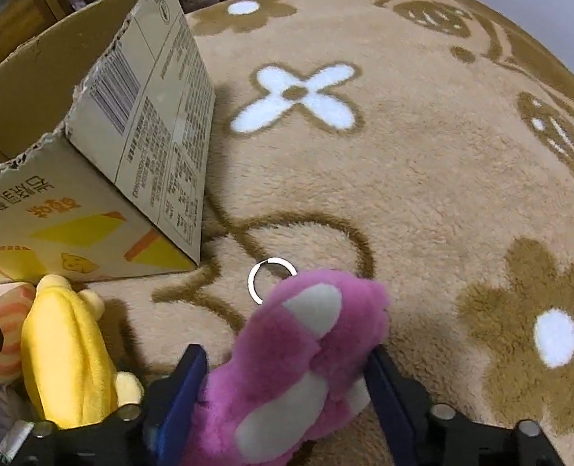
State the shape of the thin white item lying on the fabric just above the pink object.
It is shaped like a ring.
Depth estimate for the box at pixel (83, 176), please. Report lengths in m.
~0.082 m
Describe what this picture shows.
A gripper reaches around a pink and white plush toy on a brown flowered fabric surface, with a yellow soft toy and a cardboard box to the left.
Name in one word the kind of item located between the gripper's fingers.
Plush
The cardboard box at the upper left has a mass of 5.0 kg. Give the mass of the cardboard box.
5.0 kg
